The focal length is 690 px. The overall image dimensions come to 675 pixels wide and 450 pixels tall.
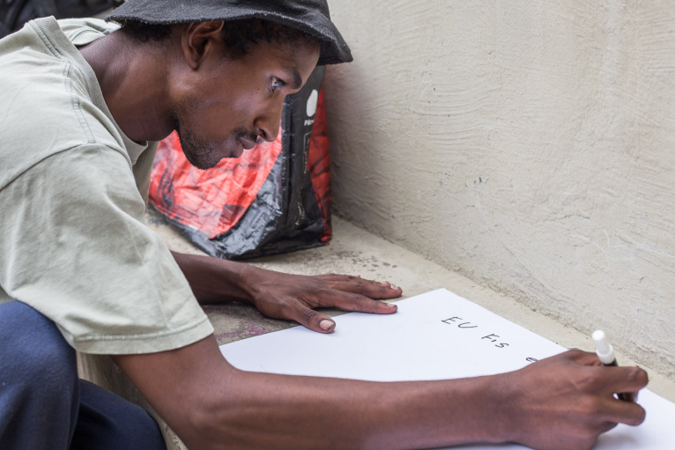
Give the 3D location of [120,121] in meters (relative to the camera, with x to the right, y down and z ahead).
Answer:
(-0.37, -0.17, 1.16)

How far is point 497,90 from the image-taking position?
49.7 inches

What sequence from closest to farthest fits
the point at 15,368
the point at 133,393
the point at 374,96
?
the point at 15,368, the point at 133,393, the point at 374,96

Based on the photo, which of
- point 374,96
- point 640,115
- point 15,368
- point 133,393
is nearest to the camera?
point 15,368

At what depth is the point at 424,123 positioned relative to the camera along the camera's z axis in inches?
58.3

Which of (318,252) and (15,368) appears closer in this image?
(15,368)

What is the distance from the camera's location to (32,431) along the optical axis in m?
0.82

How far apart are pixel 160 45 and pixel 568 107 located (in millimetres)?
664

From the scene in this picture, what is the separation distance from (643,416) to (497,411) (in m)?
0.18

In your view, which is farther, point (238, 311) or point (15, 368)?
point (238, 311)

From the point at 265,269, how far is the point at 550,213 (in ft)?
2.07

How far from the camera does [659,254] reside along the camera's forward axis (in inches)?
40.1

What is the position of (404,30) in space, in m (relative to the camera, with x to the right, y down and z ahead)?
(0.14, -0.42, 1.49)

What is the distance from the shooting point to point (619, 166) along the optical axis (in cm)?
105

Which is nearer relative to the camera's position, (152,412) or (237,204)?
(152,412)

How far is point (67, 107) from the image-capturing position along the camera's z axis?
34.5 inches

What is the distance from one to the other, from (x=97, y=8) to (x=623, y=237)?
1861 mm

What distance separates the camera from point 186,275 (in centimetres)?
133

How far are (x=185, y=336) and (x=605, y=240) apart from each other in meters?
0.69

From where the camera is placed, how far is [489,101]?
1.29m

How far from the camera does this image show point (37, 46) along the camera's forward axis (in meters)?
1.04

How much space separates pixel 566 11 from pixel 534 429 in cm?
65

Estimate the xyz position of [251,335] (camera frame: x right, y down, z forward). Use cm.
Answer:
(-15, 20, 121)
